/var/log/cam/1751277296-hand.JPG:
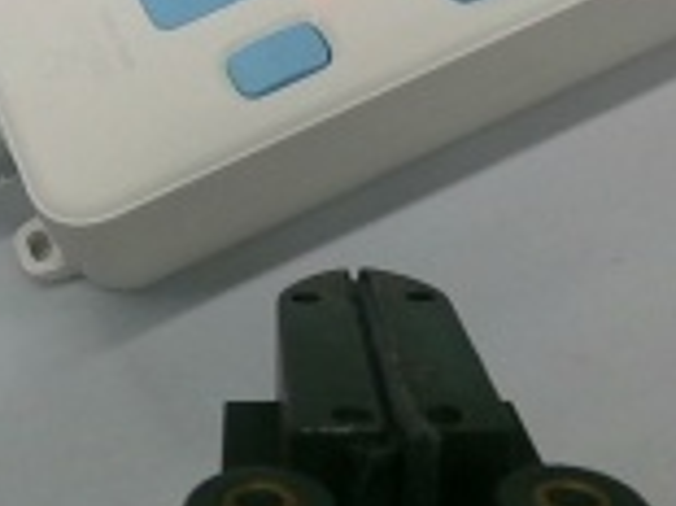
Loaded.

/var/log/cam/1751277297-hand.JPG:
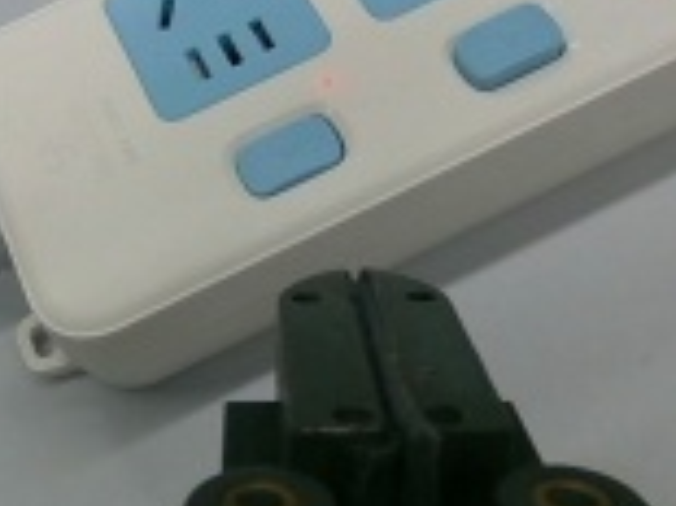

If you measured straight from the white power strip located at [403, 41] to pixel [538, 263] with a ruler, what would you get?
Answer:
4.9 cm
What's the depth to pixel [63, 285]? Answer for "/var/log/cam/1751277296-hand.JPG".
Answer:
18.7 cm
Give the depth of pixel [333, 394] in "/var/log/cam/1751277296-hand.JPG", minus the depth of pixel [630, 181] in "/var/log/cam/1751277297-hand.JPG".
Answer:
-10.2 cm
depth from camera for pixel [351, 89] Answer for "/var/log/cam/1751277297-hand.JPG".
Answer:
16.7 cm
